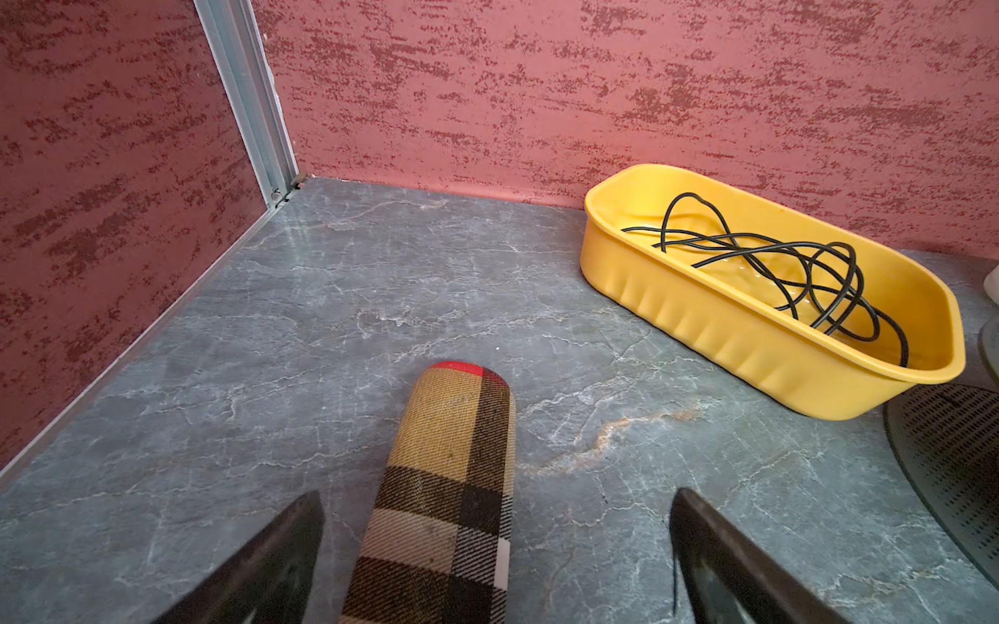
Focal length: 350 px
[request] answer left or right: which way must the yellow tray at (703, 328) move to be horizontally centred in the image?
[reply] left
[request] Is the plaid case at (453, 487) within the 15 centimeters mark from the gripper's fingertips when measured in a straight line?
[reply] yes
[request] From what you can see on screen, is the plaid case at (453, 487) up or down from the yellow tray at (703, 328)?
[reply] down
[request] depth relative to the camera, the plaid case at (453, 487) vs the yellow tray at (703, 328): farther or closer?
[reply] closer
